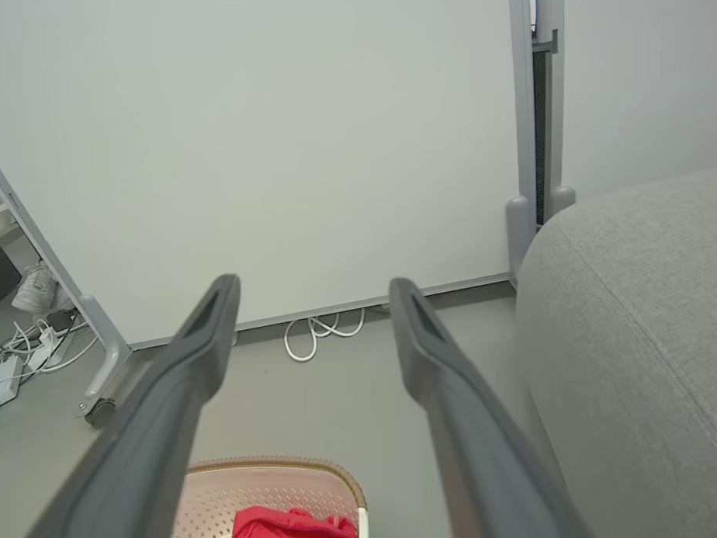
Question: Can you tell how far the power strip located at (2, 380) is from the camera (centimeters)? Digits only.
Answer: 100.2

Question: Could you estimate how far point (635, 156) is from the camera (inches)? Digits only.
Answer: 27.5

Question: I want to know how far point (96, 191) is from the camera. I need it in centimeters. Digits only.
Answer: 70.4

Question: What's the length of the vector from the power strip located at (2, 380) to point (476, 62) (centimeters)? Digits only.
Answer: 146.7

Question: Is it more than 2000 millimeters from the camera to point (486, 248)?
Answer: no

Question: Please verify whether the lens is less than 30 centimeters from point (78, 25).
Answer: no

